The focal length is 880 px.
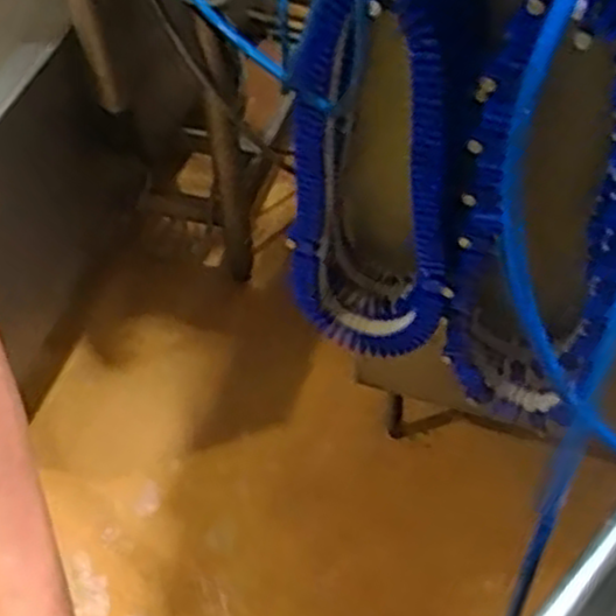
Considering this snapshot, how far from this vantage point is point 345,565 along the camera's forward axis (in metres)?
1.351

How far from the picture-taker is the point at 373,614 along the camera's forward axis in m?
1.300

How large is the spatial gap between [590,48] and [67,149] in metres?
1.054

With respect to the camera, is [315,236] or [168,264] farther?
[168,264]

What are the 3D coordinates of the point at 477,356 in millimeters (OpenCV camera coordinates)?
(203, 58, 1047)

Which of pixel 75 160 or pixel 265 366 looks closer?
pixel 75 160

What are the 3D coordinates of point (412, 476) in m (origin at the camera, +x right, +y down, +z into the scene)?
(0.172, 0.278, 1.443)

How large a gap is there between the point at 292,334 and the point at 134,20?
0.615 meters

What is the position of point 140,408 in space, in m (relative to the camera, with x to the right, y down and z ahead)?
(-0.281, 0.169, 1.474)

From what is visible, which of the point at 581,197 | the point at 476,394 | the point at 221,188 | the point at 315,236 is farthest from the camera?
the point at 221,188

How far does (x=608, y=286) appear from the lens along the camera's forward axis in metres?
0.806

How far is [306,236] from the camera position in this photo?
2.977 feet

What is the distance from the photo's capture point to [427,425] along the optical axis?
4.846 ft

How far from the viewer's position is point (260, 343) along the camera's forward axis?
5.405 ft

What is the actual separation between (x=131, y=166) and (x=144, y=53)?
22.1 cm

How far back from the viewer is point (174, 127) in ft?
4.991

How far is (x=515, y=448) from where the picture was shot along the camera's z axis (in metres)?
1.437

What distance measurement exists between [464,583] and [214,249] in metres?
0.769

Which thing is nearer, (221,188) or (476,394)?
(476,394)

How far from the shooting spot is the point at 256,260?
1.681 metres

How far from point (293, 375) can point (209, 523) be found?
35.2cm

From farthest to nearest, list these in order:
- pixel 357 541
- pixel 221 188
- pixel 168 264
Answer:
pixel 168 264 → pixel 221 188 → pixel 357 541

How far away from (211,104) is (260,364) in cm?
50.3
